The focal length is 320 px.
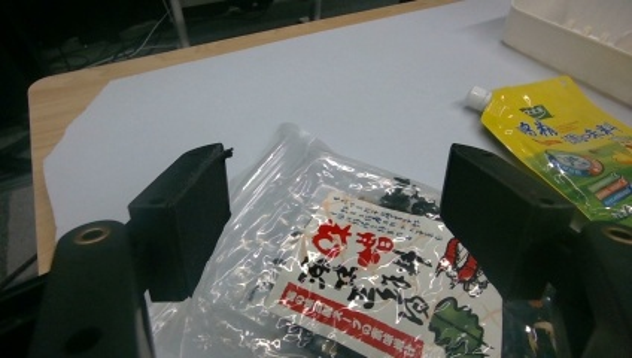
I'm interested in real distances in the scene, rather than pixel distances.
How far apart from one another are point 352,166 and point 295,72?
6.38 inches

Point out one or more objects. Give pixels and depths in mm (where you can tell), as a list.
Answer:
- clear seaweed bag (351, 261)
- yellow spout pouch (567, 142): 305 mm
- white tray (567, 36): 385 mm

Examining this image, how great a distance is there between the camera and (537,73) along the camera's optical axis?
0.411 meters

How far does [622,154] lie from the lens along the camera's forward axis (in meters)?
0.281

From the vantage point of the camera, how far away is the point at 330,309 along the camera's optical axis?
0.179 meters

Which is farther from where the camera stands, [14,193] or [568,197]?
[14,193]

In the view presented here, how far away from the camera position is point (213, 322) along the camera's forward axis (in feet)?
0.622

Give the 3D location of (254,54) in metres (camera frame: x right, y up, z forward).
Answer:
(-0.077, 0.157, 0.405)

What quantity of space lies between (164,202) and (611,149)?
0.370 metres

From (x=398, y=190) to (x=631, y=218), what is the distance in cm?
16.5

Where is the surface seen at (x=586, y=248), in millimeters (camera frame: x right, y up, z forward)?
(56, -14, 66)

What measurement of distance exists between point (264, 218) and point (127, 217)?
10.0 cm

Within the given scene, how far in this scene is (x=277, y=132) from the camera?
30.8 cm

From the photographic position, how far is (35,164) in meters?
0.291

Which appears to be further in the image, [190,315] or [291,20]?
[291,20]

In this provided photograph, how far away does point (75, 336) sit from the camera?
0.047 meters

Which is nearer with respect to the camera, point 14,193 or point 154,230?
point 154,230

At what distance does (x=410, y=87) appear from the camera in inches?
14.72
